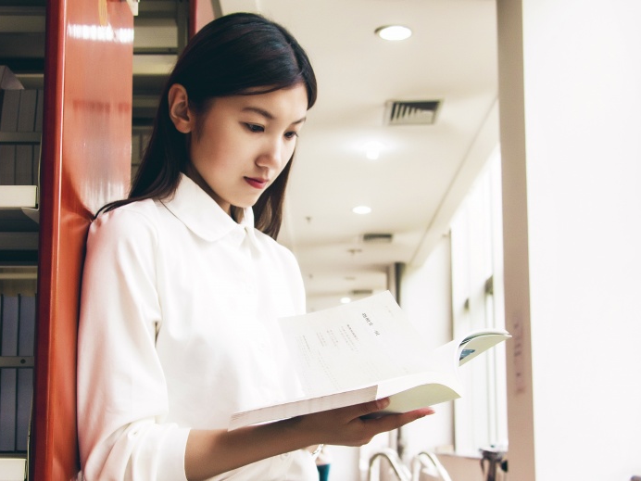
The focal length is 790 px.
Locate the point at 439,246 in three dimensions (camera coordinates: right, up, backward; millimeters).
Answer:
(1394, -65, -9261)

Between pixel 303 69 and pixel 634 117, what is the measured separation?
6.58 ft

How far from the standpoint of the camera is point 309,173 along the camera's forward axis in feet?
19.1

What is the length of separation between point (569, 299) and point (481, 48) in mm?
1531

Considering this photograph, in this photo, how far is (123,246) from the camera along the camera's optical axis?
962 mm

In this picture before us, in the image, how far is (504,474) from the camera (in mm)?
3685

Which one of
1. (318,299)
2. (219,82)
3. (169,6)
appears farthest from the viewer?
(318,299)

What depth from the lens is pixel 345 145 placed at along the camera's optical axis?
17.1 ft

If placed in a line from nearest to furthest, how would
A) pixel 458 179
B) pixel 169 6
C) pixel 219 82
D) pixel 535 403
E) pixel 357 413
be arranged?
pixel 357 413
pixel 219 82
pixel 169 6
pixel 535 403
pixel 458 179

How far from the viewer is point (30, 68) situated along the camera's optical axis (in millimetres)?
1199

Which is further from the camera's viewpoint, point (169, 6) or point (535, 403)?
point (535, 403)

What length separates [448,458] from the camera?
4544 millimetres

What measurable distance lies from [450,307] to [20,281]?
328 inches

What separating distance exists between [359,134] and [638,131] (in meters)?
2.43

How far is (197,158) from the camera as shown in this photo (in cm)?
114

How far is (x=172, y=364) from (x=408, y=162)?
4.80 metres

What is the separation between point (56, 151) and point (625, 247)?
2.29 m

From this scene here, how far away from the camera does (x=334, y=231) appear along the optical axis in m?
7.77

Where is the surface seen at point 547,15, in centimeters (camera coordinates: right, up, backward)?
(82, 82, -287)

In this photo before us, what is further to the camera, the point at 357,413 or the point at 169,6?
the point at 169,6

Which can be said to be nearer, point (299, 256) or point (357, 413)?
point (357, 413)

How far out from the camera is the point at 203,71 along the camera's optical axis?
1.11 m

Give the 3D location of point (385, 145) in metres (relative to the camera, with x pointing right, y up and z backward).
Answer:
(0.43, 0.63, -5.24)
